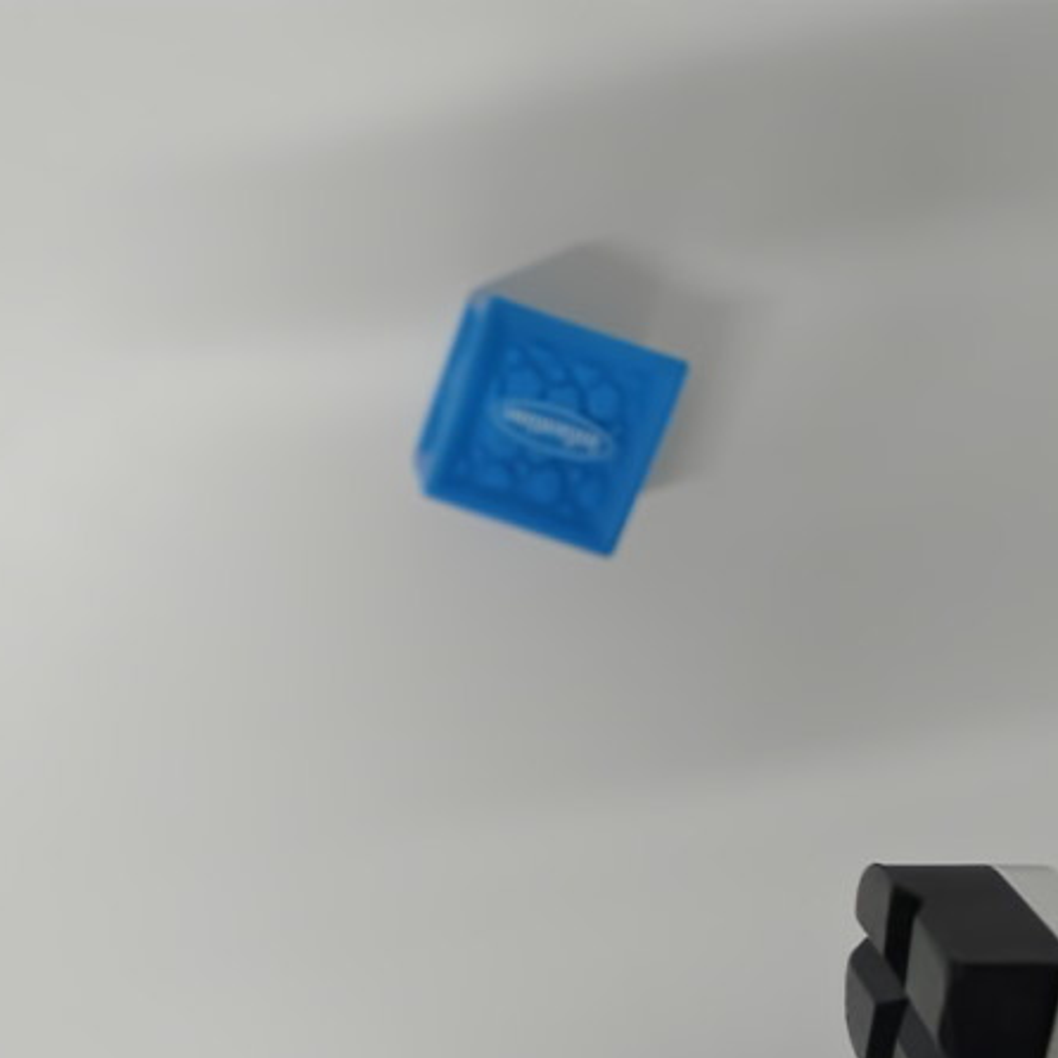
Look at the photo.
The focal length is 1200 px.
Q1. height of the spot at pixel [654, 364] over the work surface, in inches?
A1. 2 inches

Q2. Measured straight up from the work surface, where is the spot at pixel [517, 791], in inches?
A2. 0 inches

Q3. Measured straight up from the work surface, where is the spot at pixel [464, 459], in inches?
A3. 2 inches

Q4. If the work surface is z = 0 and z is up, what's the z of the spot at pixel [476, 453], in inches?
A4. 2 inches

